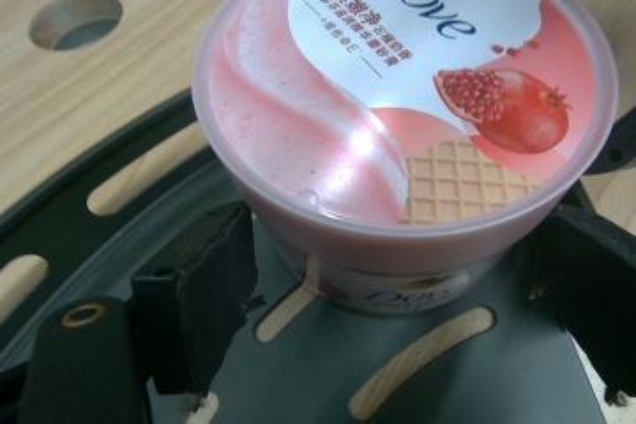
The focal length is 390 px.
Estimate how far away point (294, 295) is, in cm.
13.7
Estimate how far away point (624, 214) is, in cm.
15.1
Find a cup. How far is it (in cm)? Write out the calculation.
Location: (405, 117)
Edge pixels: (219, 157), (594, 157)
Size in pixels = 594 - 219 = 375 px
Real size: about 7.5 cm
Distance = focal length * real size / size in pixels = 390 * 7.5 / 375 = 7.8 cm
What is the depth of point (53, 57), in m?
0.198
